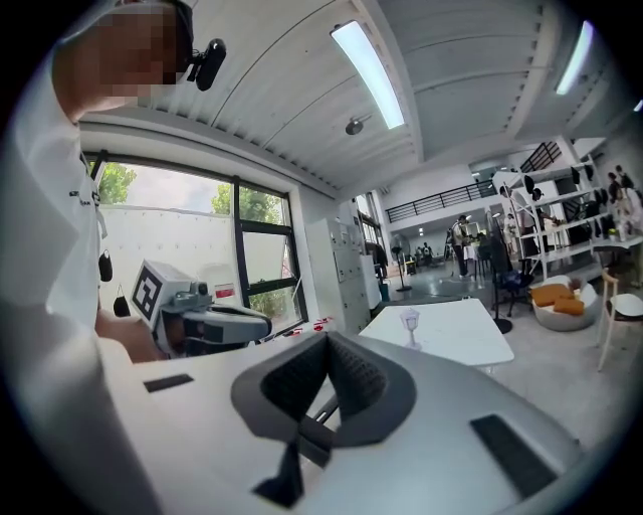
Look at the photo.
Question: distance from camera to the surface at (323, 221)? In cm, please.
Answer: approx. 203.8 cm

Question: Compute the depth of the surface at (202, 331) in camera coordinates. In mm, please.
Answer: approx. 130 mm

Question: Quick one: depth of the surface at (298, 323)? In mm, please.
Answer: approx. 2270 mm

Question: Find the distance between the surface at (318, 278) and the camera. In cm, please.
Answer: approx. 215.0 cm

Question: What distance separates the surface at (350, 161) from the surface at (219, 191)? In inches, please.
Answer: approx. 83.0 in

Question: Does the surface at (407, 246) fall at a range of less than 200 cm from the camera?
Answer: nope

